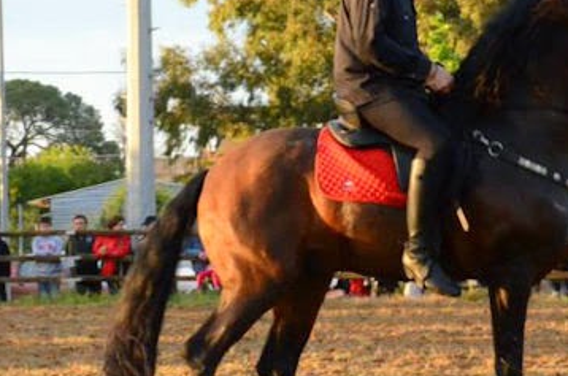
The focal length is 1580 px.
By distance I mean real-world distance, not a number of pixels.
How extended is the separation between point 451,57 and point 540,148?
2142cm

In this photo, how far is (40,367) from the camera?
12772 mm

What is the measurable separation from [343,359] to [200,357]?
5193 millimetres

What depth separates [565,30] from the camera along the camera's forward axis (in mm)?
7891

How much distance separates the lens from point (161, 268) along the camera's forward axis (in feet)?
27.1

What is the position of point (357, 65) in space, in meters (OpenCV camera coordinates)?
(0.36, -0.60, 7.69)

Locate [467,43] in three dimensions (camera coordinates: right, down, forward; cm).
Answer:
(400, -315, 3435)

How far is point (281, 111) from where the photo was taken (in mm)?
40549

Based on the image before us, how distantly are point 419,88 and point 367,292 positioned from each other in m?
14.5

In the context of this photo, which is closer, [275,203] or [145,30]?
[275,203]

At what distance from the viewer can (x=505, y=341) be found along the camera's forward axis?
302 inches

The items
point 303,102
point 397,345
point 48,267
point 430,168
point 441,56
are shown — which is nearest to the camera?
point 430,168

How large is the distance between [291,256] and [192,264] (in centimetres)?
1598

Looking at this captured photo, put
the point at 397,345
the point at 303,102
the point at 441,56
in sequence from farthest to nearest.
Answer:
the point at 303,102
the point at 441,56
the point at 397,345

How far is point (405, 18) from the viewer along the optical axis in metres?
7.59

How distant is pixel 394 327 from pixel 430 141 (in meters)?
9.08

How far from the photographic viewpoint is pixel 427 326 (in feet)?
53.9

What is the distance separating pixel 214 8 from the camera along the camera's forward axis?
4091 cm

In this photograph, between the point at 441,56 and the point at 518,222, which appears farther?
the point at 441,56

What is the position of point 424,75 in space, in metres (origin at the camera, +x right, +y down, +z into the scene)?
(0.67, -0.54, 7.57)

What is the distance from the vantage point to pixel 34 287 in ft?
75.0

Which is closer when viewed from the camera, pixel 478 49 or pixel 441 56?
pixel 478 49

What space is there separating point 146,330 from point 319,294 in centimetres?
90
